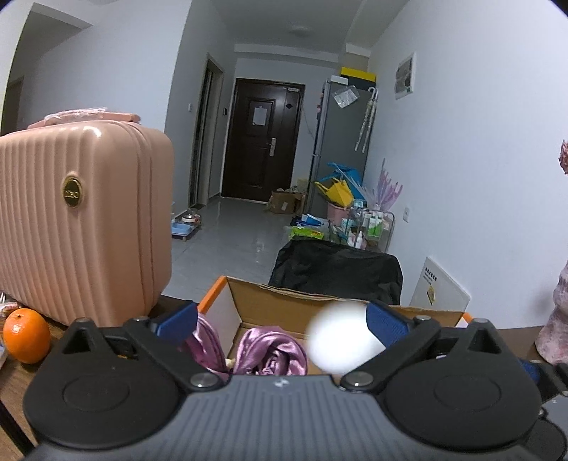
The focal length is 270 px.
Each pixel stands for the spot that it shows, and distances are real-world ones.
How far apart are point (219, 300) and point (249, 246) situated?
2397mm

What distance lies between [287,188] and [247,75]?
2.13 metres

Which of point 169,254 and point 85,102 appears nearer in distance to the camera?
point 169,254

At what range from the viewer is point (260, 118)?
420.7 cm

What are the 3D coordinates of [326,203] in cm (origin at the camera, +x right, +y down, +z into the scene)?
(45.7, -35.8, 275.1)

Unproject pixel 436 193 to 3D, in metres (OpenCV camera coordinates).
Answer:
(0.818, -0.237, 1.238)

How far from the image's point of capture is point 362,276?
998 millimetres

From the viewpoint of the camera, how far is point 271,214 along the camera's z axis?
3947 mm

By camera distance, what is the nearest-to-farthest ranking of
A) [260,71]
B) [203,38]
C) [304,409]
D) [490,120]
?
[304,409] < [490,120] < [203,38] < [260,71]

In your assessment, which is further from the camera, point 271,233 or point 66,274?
point 271,233

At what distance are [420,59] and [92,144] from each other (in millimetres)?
2030

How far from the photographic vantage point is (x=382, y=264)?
0.98m

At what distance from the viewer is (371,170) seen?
2.44m

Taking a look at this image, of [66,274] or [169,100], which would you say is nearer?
[66,274]

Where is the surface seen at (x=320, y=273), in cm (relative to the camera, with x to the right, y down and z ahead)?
(14.7, 14.0, 103.0)

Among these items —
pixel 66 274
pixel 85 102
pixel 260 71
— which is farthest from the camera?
pixel 260 71

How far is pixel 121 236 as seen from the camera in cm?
21.1

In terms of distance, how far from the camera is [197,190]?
3.64 m

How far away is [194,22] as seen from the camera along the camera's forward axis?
6.467ft

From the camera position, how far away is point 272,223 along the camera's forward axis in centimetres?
353.0

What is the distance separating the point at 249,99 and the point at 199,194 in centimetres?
190.3

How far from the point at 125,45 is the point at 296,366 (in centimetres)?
316.2

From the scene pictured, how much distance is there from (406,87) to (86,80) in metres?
3.21
